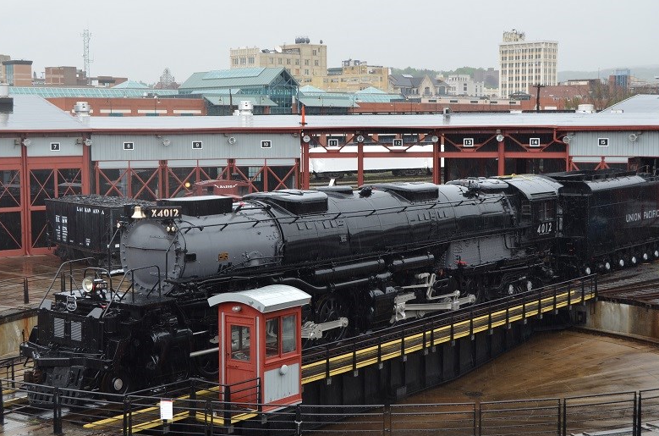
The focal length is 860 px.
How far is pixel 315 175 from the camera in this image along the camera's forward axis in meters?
73.8

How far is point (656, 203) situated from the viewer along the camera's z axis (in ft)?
134

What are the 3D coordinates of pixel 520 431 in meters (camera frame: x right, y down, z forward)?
(5.01, 5.58, 22.57)

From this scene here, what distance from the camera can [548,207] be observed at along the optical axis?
34335mm

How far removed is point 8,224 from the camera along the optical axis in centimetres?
4177

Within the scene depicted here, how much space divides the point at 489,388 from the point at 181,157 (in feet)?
78.0

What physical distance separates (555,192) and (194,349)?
1921 cm

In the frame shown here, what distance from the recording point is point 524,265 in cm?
3313

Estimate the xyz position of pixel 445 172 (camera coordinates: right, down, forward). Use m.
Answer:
(6.73, -2.65, 50.10)

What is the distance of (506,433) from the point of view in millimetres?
22607

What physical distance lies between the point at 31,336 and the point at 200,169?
84.0ft

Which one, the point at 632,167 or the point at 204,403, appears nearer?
the point at 204,403

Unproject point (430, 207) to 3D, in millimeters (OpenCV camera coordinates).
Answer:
(3326, -335, 28495)

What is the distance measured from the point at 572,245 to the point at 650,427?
16.3 m

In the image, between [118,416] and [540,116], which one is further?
[540,116]

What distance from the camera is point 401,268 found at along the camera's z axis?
1053 inches

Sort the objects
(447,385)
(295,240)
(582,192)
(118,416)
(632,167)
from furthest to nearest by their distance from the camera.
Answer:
(632,167)
(582,192)
(447,385)
(295,240)
(118,416)

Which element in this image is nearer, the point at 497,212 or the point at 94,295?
the point at 94,295

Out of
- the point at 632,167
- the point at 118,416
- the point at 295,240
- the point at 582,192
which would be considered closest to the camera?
the point at 118,416

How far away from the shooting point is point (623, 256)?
129 ft

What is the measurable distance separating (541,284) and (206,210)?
17.5 metres

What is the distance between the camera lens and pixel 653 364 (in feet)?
96.8

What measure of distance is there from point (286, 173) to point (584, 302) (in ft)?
65.9
